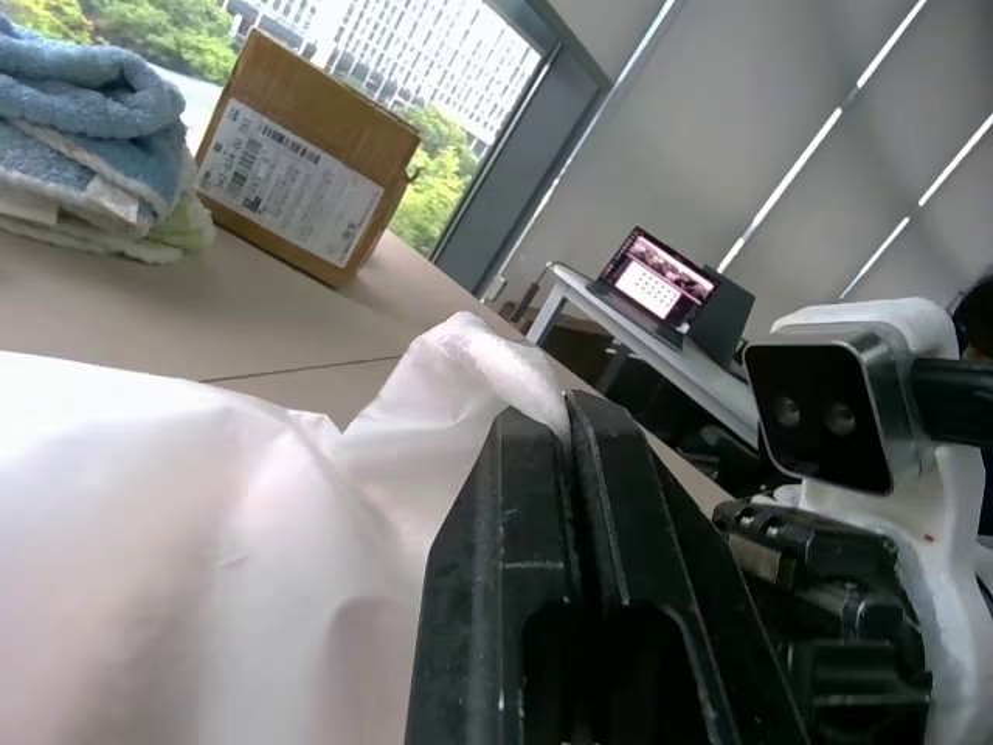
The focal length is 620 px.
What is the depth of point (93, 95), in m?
0.301
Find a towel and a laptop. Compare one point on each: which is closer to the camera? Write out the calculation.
Towel: at (90, 128), depth: about 30.1 cm
Laptop: at (671, 306), depth: about 170.4 cm
Compare the depths: 30.1 < 170.4
Closer: towel
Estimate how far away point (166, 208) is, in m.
0.328
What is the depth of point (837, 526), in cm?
14.0
